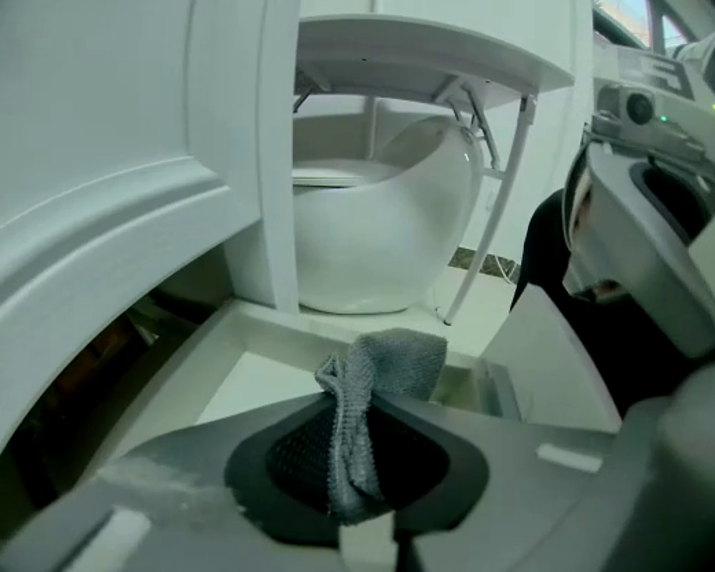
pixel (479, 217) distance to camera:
897 mm
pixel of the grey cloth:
(385, 358)
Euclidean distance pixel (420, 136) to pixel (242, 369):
667 mm
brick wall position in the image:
No brick wall in this image
